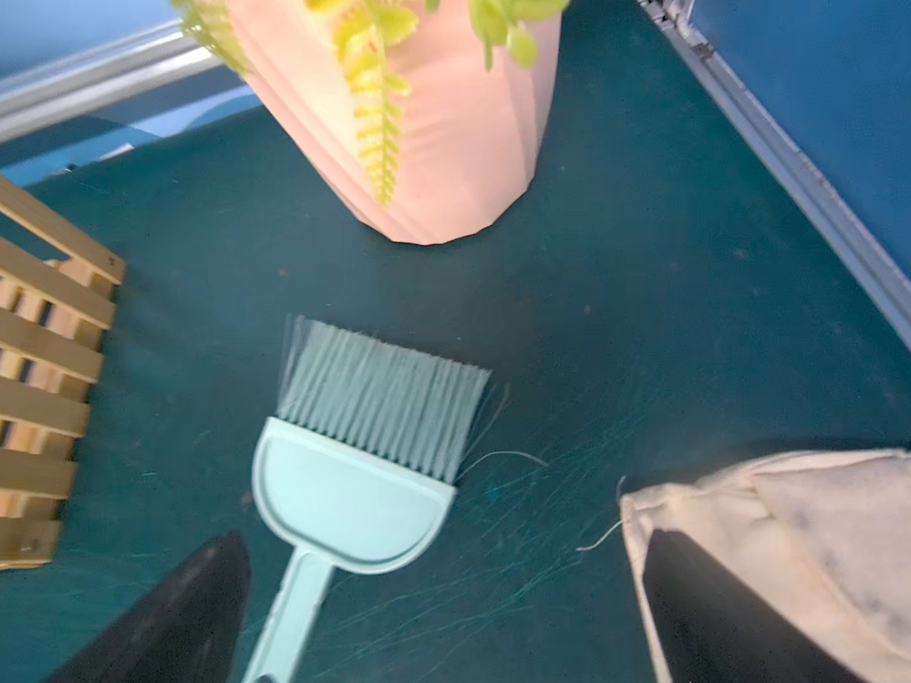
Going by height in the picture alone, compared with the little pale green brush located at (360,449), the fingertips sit lower.
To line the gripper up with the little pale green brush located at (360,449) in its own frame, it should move 0.049 m left and 0.090 m down.
